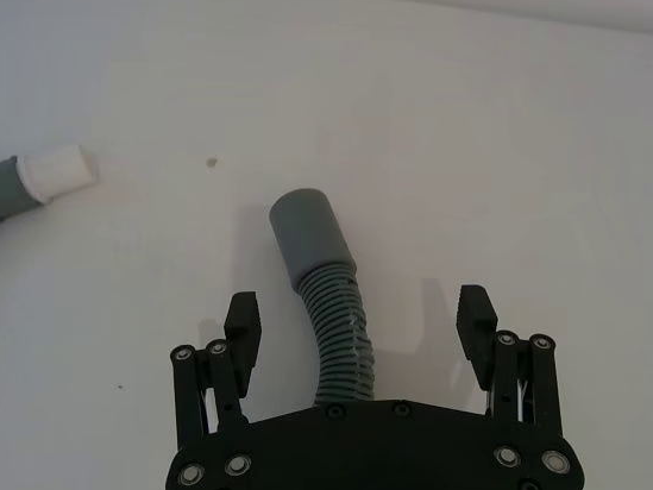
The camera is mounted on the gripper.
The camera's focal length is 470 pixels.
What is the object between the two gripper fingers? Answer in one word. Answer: Hose
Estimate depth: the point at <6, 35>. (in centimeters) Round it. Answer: 30cm.
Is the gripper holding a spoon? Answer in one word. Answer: No
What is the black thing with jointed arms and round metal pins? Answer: It is a robot gripper with two fingers.
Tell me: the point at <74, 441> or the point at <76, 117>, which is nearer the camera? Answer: The point at <74, 441>.
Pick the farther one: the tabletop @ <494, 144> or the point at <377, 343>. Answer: The tabletop @ <494, 144>.
